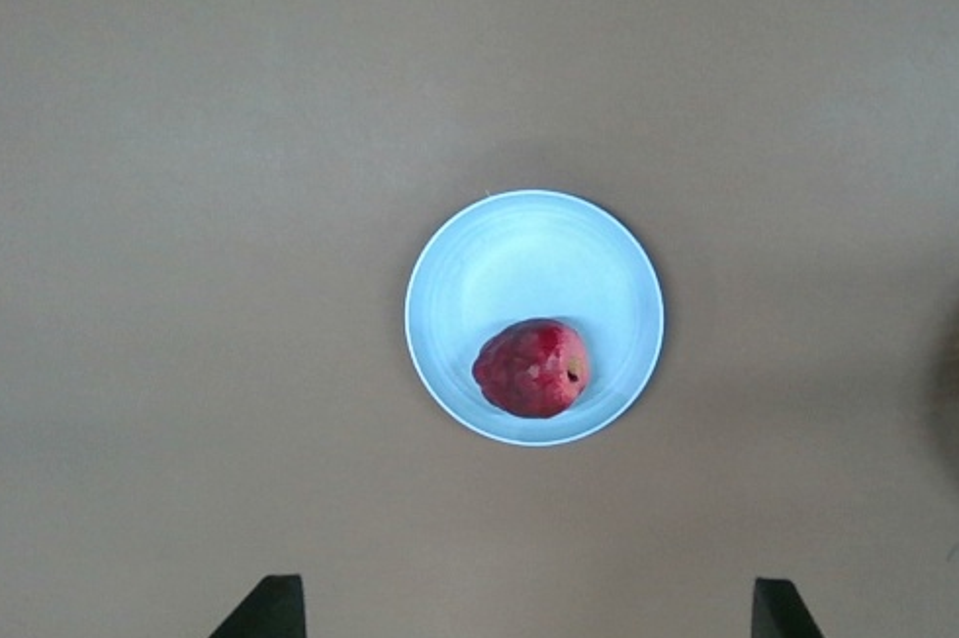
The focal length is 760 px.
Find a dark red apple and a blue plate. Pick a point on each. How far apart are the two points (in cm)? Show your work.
Dark red apple: at (533, 368), depth ≈ 55.2 cm
Blue plate: at (523, 255), depth ≈ 59.2 cm
Difference across the image ≈ 8.7 cm
Depth difference = 59.2 − 55.2 = 4.0 cm
Total distance = √(difference across the image² + depth difference²) = √(8.7² + 4.0²) = 9.6 cm
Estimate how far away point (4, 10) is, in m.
0.566
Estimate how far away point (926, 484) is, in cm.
62.9
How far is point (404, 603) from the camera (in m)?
0.654
